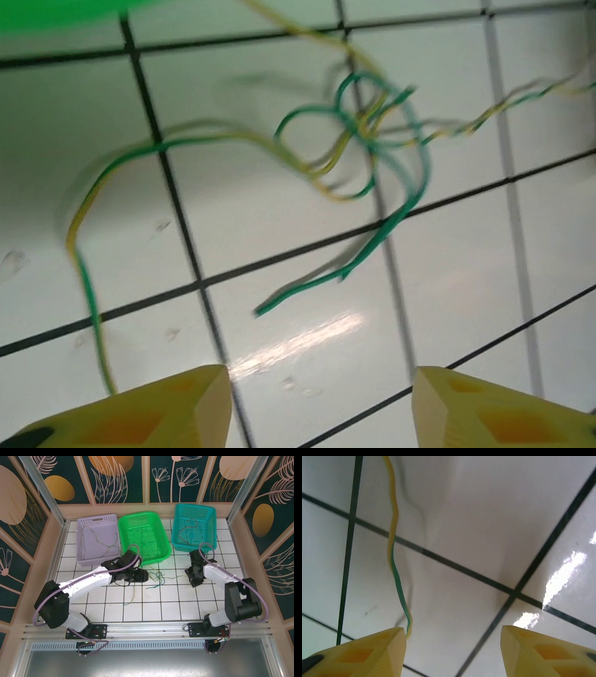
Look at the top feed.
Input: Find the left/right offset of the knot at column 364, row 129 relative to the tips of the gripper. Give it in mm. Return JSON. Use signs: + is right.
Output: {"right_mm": 23}
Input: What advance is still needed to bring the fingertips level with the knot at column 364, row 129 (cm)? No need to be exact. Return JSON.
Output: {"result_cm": 14}
